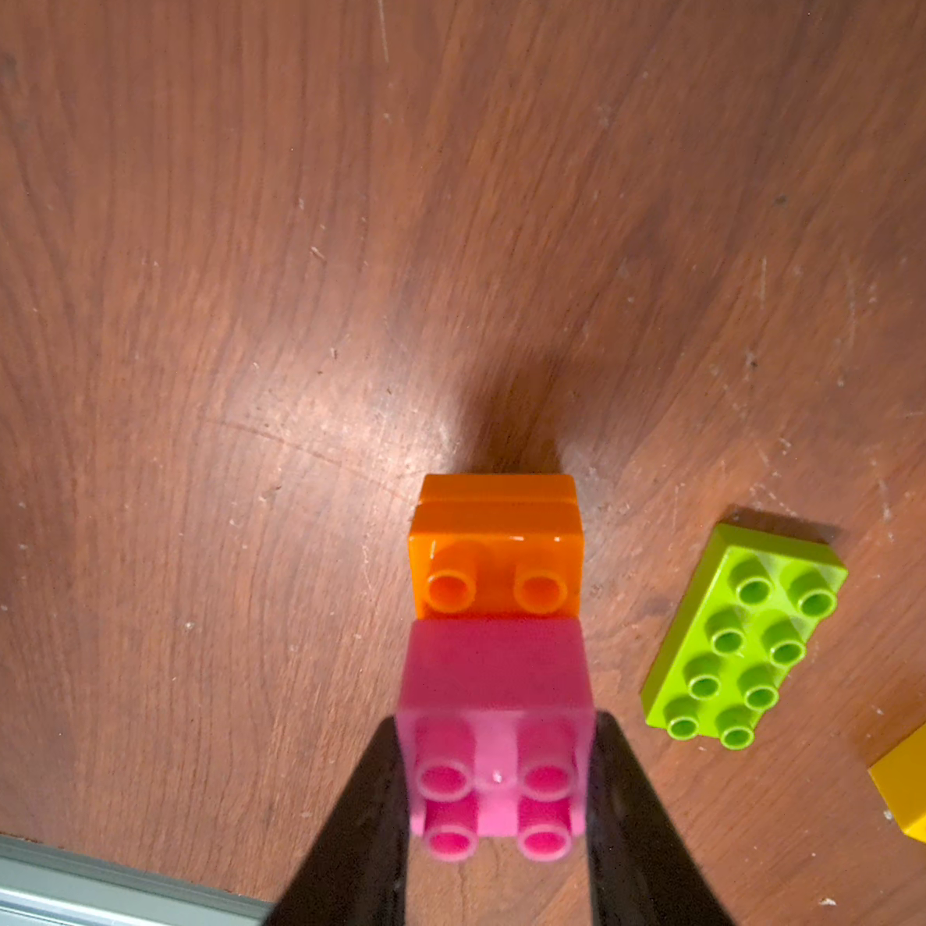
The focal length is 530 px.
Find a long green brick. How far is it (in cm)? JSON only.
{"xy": [765, 583], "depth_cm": 12.7}
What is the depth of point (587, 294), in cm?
11.4
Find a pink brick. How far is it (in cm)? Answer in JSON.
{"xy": [494, 719], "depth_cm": 8.3}
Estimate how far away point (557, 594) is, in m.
0.10
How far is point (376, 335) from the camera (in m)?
0.12
